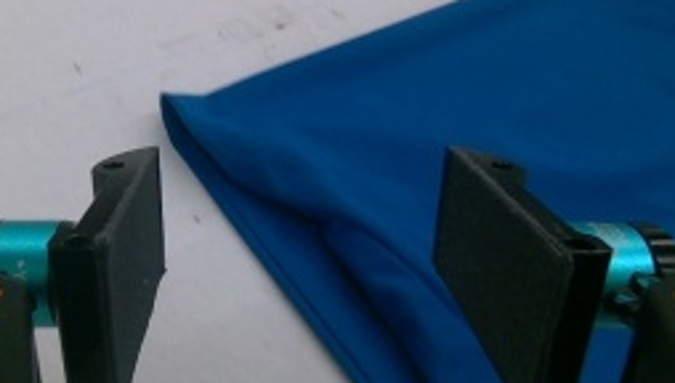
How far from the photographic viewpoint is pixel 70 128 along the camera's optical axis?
0.204 m

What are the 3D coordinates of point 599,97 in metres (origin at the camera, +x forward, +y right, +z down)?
(0.281, 0.117, -0.043)

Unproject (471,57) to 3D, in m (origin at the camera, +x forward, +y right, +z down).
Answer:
(0.280, 0.061, -0.063)

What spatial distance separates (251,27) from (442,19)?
0.096m

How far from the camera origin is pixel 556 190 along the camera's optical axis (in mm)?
237

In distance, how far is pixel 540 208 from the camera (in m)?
0.090

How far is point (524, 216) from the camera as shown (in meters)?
0.087

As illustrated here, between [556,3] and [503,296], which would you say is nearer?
[503,296]

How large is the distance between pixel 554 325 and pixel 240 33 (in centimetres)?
21.3

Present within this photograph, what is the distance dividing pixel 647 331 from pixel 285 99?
0.179 meters

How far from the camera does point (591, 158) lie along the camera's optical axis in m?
0.254

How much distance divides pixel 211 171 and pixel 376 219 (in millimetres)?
61

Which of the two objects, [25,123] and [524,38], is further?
[524,38]

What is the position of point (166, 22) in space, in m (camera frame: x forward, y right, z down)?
(0.252, -0.078, -0.077)

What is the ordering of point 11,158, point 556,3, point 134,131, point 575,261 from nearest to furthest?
point 575,261, point 11,158, point 134,131, point 556,3

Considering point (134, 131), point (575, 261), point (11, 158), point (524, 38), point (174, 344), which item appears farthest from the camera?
point (524, 38)

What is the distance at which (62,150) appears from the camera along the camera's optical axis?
197mm

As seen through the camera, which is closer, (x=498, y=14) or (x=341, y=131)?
(x=341, y=131)

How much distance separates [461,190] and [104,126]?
0.152 meters

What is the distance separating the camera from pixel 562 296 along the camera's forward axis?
7.9 centimetres

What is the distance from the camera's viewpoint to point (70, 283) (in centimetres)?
7.2

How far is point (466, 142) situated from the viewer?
0.788ft

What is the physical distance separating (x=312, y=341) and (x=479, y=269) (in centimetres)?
9.2
